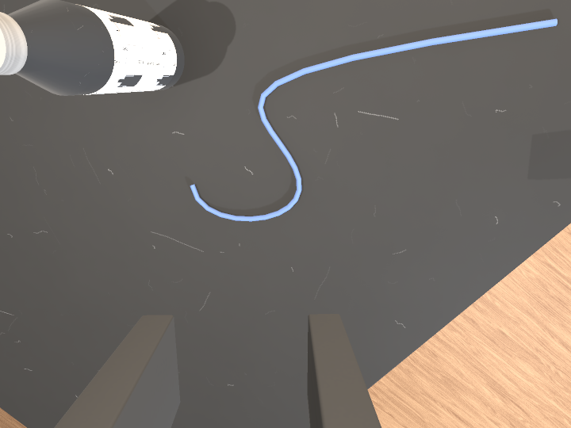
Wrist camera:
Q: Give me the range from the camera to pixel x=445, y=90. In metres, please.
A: 0.314 m
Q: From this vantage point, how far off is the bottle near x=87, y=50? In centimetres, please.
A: 23.2 cm
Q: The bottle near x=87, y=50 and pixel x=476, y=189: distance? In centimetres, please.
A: 29.9 cm
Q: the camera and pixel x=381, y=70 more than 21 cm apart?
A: Yes
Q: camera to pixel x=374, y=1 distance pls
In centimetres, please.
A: 30.5 cm
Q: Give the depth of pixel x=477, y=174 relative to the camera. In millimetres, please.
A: 329 mm
